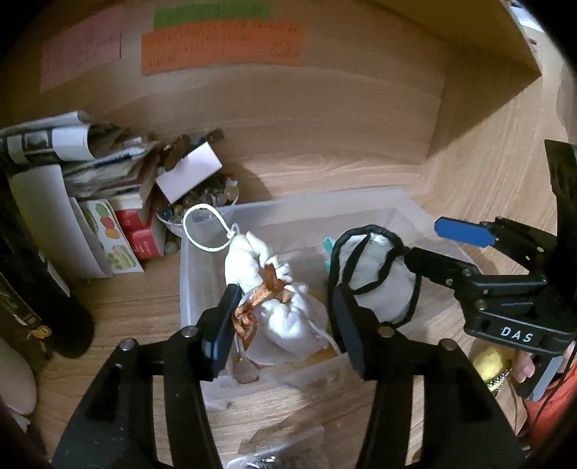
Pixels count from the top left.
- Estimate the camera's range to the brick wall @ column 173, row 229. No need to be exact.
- I can't find the brick wall in this picture.
- Checking: how far is the spot at column 446, row 110 from my camera right now? No need to be exact.
- 31 cm
- Point to a white cloth pouch.
- column 285, row 314
